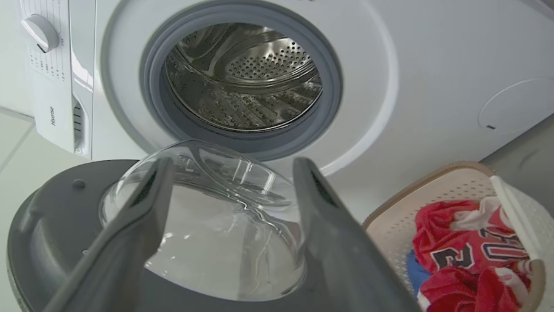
The distance from the camera to the spot at (230, 141) comes out to sixty-five centimetres.
The range from the camera to the spot at (211, 87) is ninety centimetres.
In camera coordinates, the spot at (417, 273) has a depth of sixty-one centimetres.
The camera depth at the spot at (8, 92) is one hundred sixteen centimetres.
The distance of the spot at (211, 87) from the spot at (525, 147) is about seventy-two centimetres.
As the crow flies, the spot at (230, 141) to the spot at (8, 92) is one hundred twenty-three centimetres.
From the spot at (100, 123) to the spot at (417, 273) it is sixty-six centimetres.
